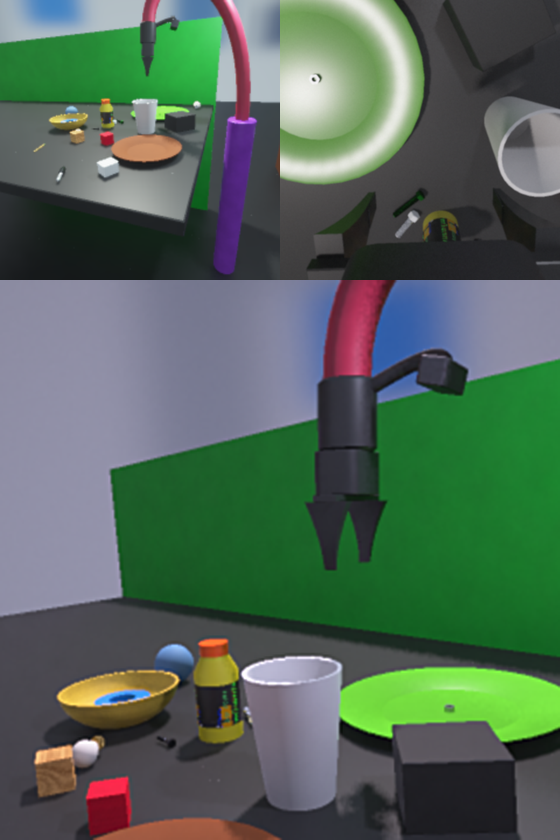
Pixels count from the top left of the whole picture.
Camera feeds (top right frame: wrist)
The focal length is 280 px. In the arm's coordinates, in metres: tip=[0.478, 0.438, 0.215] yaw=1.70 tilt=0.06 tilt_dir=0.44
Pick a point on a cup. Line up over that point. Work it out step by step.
Cup: at (538, 145)
Spot straight below the gripper: (426, 115)
Gap right in the image: about 0.120 m
Gap up in the image: about -0.028 m
Image right, in the arm's axes = (cos(yaw), sin(yaw)) = (cos(1.70), sin(1.70)) = (-0.129, 0.992)
Image up, in the arm's axes = (-sin(yaw), cos(yaw)) = (-0.992, -0.129)
Move = gap right * image right + gap up * image up = 0.120 * (-0.129, 0.992) + (-0.028) * (-0.992, -0.129) = (0.012, 0.123) m
Goal = tip + move = (0.478, 0.438) + (0.012, 0.123) = (0.490, 0.561) m
Length of the move = sqrt(0.012^2 + 0.123^2) = 0.124 m
Lined up before moving (within 0.02 m)? 0.124 >= 0.02, so no
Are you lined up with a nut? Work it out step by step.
Nut: at (312, 80)
Spot straight below the gripper: (426, 115)
Gap right in the image: about -0.126 m
Gap up in the image: about 0.047 m
Image right, in the arm's axes = (cos(yaw), sin(yaw)) = (cos(1.70), sin(1.70)) = (-0.129, 0.992)
Image up, in the arm's axes = (-sin(yaw), cos(yaw)) = (-0.992, -0.129)
Move = gap right * image right + gap up * image up = -0.126 * (-0.129, 0.992) + 0.047 * (-0.992, -0.129) = (-0.030, -0.131) m
Goal = tip + move = (0.478, 0.438) + (-0.030, -0.131) = (0.448, 0.307) m
Length of the move = sqrt((-0.030)^2 + (-0.131)^2) = 0.134 m
Lined up (within 0.02 m)? 0.134 >= 0.02, so no
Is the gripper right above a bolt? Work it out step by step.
Bolt: at (410, 203)
Spot straight below the gripper: (426, 115)
Gap right in the image: about -0.024 m
Gap up in the image: about -0.114 m
Image right, in the arm's axes = (cos(yaw), sin(yaw)) = (cos(1.70), sin(1.70)) = (-0.129, 0.992)
Image up, in the arm's axes = (-sin(yaw), cos(yaw)) = (-0.992, -0.129)
Move = gap right * image right + gap up * image up = -0.024 * (-0.129, 0.992) + (-0.114) * (-0.992, -0.129) = (0.116, -0.009) m
Goal = tip + move = (0.478, 0.438) + (0.116, -0.009) = (0.594, 0.429) m
Length of the move = sqrt(0.116^2 + (-0.009)^2) = 0.116 m
Lined up (within 0.02 m)? 0.116 >= 0.02, so no
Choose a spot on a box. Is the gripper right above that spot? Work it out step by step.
Box: at (500, 14)
Spot straight below the gripper: (426, 115)
Gap right in the image: about 0.068 m
Gap up in the image: about 0.108 m
Image right, in the arm's axes = (cos(yaw), sin(yaw)) = (cos(1.70), sin(1.70)) = (-0.129, 0.992)
Image up, in the arm's axes = (-sin(yaw), cos(yaw)) = (-0.992, -0.129)
Move = gap right * image right + gap up * image up = 0.068 * (-0.129, 0.992) + 0.108 * (-0.992, -0.129) = (-0.116, 0.054) m
Goal = tip + move = (0.478, 0.438) + (-0.116, 0.054) = (0.362, 0.492) m
Length of the move = sqrt((-0.116)^2 + 0.054^2) = 0.128 m
Lined up (within 0.02 m)? 0.128 >= 0.02, so no
